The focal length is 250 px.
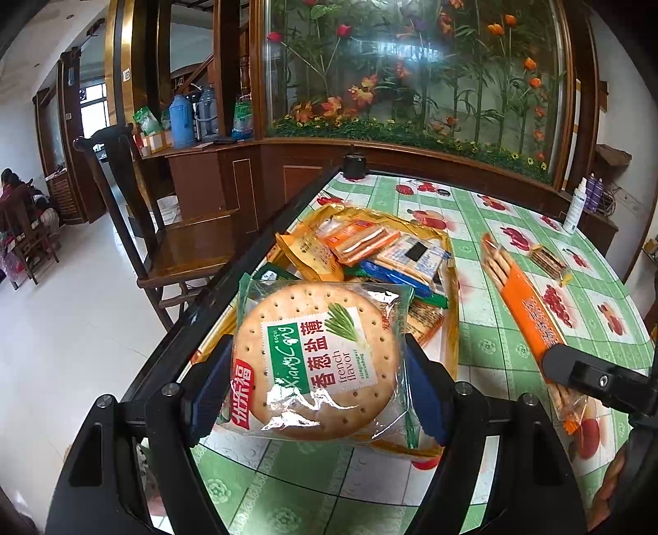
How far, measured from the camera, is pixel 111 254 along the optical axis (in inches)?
68.15

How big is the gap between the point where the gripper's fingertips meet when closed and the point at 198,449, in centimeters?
13.6

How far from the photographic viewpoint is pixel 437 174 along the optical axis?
1.15m

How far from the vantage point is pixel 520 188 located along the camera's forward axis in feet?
3.32

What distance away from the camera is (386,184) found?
1.912 ft

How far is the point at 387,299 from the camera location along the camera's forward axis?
4.70 inches

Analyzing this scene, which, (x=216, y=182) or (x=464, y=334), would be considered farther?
(x=216, y=182)

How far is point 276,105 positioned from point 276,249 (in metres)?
1.33

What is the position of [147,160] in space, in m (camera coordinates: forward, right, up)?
(1.447, -1.259, 0.814)

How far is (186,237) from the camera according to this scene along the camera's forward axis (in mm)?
933

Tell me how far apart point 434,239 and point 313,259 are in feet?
0.67

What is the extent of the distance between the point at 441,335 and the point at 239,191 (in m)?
1.43

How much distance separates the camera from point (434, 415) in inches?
2.63

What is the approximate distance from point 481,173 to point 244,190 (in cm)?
135.5

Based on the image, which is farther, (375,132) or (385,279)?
(375,132)

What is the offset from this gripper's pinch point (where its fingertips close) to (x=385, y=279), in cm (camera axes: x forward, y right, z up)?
(8.9, 6.1, 2.6)

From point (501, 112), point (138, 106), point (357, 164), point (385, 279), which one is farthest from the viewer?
point (138, 106)

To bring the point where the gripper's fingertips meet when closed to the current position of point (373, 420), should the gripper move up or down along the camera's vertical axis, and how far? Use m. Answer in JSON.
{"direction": "down", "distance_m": 0.025}

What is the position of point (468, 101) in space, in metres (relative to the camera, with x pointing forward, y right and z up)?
(0.938, 0.801, 0.888)

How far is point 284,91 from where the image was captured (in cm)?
116.4

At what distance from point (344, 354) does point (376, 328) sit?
1.9 centimetres

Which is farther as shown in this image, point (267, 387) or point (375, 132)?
point (375, 132)

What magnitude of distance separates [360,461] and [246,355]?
12.6 cm

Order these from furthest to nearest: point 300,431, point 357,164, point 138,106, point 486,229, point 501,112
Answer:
point 138,106, point 501,112, point 357,164, point 486,229, point 300,431

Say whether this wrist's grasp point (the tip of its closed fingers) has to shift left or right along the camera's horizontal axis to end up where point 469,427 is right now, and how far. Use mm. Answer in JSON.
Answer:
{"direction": "right", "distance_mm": 45}

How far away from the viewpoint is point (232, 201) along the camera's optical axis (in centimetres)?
143.4

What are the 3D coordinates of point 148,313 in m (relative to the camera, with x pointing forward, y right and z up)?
(1.230, -0.981, -0.253)
